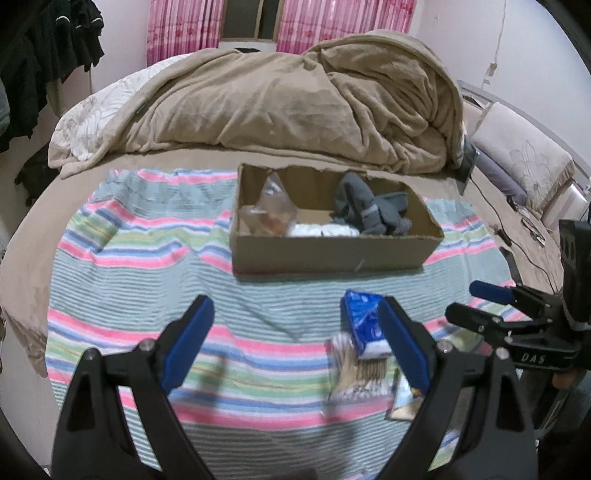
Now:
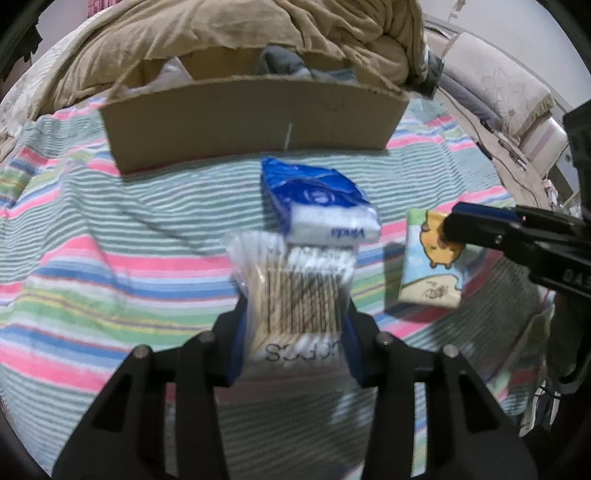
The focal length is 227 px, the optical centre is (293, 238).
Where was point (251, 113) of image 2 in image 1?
[342, 254]
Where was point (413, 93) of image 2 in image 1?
[448, 179]
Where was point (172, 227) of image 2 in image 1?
[284, 326]
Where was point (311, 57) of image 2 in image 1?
[376, 182]
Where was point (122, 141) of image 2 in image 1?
[246, 256]
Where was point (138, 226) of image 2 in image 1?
[257, 321]
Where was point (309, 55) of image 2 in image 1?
[375, 180]
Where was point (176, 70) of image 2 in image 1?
[278, 190]
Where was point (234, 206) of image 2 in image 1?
[324, 315]
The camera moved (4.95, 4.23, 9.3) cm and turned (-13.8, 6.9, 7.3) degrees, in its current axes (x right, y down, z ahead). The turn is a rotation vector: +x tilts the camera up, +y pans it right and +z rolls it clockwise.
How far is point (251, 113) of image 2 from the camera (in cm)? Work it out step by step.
In image 1: (342, 254)
Lens distortion: too large to triangulate
Depth by eye ≈ 13.8 cm
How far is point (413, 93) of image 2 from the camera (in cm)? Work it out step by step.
In image 1: (448, 179)
Lens distortion: too large to triangulate
Depth by eye ≈ 55.0 cm
